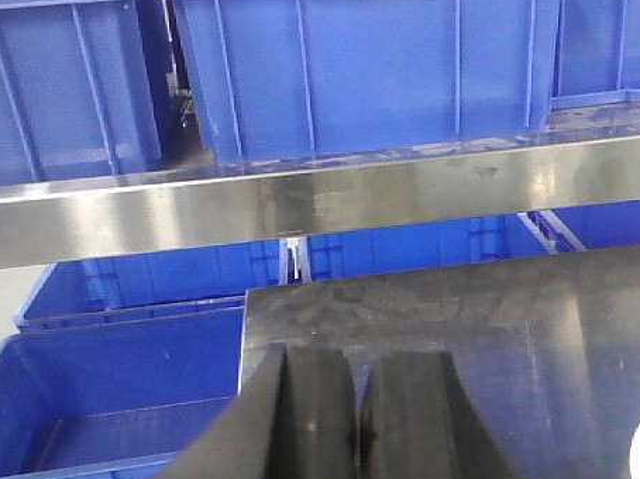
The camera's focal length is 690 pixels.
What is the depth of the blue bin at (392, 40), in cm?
60.6
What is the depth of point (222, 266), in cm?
142.2
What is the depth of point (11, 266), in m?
0.58
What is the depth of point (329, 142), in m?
0.63
